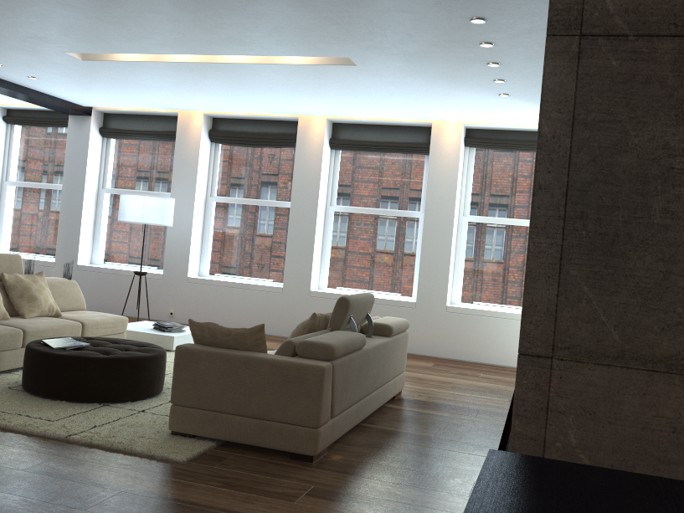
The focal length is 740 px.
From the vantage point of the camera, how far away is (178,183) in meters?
10.6

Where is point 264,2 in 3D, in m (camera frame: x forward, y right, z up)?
(5.27, -0.55, 1.82)

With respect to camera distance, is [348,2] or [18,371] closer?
[348,2]

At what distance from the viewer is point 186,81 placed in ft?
27.4

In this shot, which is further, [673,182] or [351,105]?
[351,105]

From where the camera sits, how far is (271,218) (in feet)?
34.5

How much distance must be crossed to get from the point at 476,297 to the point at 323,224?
7.57 feet

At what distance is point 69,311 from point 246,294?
3040 mm

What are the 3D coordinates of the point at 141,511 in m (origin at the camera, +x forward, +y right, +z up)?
(3.47, -0.93, -1.18)

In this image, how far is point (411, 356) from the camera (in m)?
9.36

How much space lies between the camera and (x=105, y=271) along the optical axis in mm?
10904

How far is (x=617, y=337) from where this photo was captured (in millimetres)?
2252

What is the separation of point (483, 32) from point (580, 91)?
3.43 metres

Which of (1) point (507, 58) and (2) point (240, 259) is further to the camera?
(2) point (240, 259)

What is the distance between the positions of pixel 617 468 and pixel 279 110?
316 inches

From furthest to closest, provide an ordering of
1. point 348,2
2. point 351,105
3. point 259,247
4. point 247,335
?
point 259,247
point 351,105
point 348,2
point 247,335

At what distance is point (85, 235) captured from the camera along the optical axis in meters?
11.2

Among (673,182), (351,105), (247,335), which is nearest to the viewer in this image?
(673,182)

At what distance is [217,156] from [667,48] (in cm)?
908

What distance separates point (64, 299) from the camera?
755 centimetres

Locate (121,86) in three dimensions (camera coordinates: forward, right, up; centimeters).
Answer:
(900, -268, 207)

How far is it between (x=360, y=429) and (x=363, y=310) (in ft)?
3.16

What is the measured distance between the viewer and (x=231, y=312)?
10311mm
